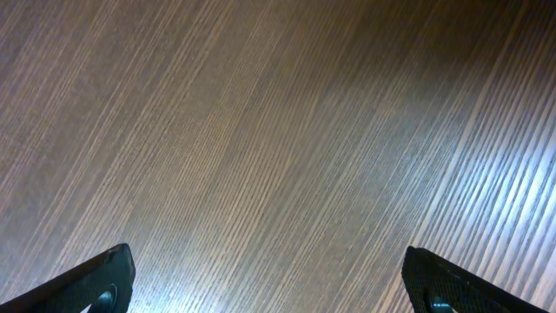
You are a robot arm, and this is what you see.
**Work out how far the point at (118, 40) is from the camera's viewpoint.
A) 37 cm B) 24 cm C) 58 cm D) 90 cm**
B)

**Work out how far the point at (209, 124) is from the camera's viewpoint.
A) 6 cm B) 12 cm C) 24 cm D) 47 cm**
C)

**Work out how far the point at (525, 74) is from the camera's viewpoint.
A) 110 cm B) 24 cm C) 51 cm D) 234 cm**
B)

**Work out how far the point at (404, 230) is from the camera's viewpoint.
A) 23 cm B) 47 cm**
A)

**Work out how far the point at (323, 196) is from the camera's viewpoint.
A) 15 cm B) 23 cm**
B)

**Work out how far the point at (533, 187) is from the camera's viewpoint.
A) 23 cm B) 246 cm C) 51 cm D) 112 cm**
A)

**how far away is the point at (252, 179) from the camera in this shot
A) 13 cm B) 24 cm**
B)

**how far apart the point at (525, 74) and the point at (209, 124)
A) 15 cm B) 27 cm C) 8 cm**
B)

